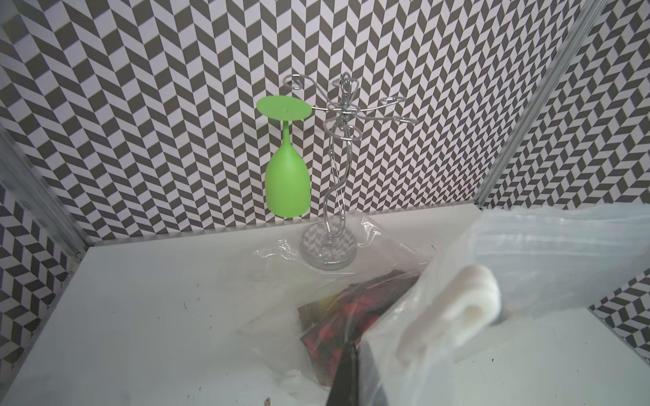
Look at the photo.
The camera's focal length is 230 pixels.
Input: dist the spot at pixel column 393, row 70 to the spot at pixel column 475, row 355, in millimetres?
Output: Around 565 mm, point to point.
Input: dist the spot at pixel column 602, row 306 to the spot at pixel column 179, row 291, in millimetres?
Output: Around 1037 mm, point to point.
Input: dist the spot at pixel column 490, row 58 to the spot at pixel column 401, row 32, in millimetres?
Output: Around 262 mm, point to point.
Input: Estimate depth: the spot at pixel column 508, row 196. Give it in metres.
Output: It's about 0.809 m away.
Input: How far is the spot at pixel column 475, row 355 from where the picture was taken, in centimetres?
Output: Roughly 44.6 cm.
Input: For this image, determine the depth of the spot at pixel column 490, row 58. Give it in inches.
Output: Roughly 21.4 in from the viewpoint.
